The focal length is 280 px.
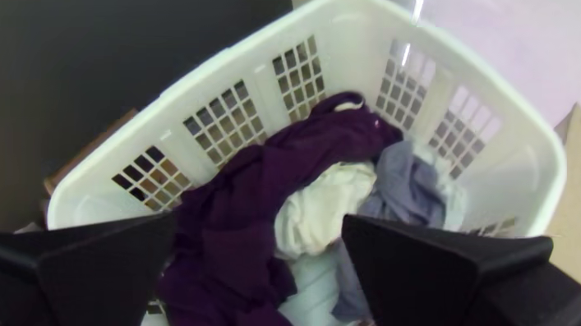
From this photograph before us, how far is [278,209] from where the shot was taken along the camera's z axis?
38.0 centimetres

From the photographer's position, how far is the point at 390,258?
0.078 m

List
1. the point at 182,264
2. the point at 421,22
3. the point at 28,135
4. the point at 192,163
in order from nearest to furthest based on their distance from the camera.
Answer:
the point at 421,22, the point at 182,264, the point at 192,163, the point at 28,135

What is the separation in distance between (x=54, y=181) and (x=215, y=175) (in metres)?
0.921

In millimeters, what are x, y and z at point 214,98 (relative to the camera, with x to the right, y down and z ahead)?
(-99, -85, 355)

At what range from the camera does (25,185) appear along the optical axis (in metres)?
0.789

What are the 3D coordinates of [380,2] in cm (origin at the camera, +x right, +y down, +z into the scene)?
(13.7, -22.7, 34.6)

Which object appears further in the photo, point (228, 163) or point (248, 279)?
point (228, 163)

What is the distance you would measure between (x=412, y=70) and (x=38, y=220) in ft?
5.165

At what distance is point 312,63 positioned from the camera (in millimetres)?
424

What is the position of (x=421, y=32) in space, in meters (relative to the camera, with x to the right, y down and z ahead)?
(0.179, -0.168, 0.319)

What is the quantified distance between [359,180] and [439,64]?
0.200 m

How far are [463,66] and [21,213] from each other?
5.211ft

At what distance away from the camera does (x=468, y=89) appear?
0.308 m

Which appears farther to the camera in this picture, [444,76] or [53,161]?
[53,161]

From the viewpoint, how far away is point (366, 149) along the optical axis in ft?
1.437

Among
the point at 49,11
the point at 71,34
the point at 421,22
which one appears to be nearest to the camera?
the point at 421,22

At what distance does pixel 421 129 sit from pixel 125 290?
1.511 feet

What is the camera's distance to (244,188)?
1.227 ft

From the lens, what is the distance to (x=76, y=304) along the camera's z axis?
44mm

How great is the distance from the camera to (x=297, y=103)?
0.472m

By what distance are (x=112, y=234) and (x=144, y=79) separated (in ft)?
3.296

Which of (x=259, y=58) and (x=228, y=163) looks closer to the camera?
(x=259, y=58)
